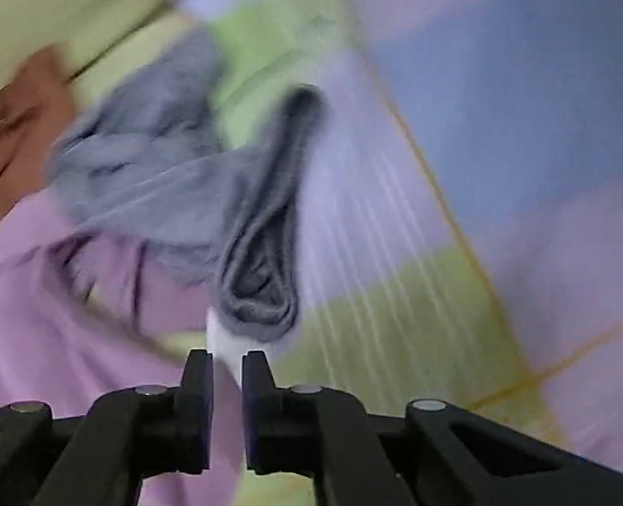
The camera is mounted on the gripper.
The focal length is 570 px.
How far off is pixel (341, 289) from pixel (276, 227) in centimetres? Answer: Approx. 5.0 centimeters
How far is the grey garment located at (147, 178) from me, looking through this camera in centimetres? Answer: Approx. 36.8 centimeters
